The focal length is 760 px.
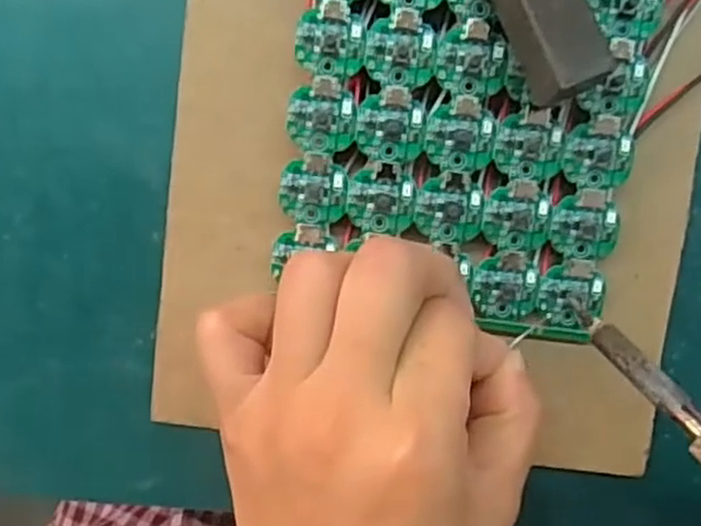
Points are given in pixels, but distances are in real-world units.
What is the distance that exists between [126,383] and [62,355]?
0.078 ft

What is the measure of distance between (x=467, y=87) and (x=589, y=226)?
5.9 centimetres

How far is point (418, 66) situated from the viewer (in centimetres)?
23.9

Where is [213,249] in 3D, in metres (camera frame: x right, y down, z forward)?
(-0.045, -0.004, 0.255)

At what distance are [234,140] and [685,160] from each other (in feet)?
0.489

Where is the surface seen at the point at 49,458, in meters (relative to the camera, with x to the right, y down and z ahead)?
(-0.102, 0.067, 0.255)

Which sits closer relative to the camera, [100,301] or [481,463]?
[481,463]

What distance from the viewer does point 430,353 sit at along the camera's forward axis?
0.638 feet

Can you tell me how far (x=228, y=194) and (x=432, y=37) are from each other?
0.268 ft

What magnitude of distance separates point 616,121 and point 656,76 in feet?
0.081

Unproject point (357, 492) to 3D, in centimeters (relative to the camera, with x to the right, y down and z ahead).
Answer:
(0.2, 5.7, 18.3)

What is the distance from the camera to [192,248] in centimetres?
25.4

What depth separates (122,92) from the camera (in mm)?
252

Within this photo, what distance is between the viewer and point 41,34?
10.01 inches

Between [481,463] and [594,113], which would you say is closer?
[481,463]

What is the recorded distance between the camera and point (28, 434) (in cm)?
25.6

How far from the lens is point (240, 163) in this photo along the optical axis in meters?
0.255

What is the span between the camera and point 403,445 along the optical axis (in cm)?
18.0

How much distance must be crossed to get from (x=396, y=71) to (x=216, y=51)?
0.060 metres

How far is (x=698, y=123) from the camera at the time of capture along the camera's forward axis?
9.95 inches

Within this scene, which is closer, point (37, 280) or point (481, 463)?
point (481, 463)
